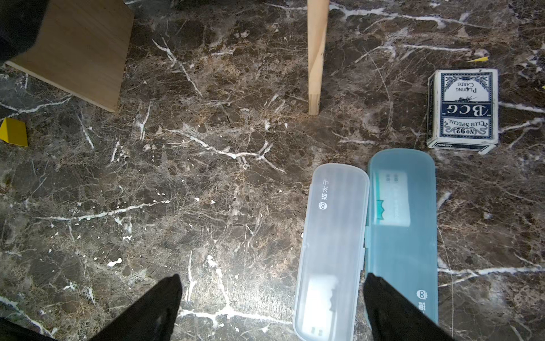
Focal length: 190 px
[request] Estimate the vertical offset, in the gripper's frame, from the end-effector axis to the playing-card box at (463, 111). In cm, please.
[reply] 4.9 cm up.
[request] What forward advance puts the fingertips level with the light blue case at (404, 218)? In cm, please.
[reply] About 13.0 cm.
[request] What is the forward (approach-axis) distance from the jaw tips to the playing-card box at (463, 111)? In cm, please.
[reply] About 18.4 cm.
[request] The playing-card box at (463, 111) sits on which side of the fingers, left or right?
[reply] Right.
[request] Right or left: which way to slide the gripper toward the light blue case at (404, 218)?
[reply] Right.
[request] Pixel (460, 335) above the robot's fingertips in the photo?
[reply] No.
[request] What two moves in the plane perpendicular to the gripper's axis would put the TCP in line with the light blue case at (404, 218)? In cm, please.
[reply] 16.6 cm right; 6.3 cm down.
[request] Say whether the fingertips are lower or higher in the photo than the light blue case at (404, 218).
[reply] Lower.
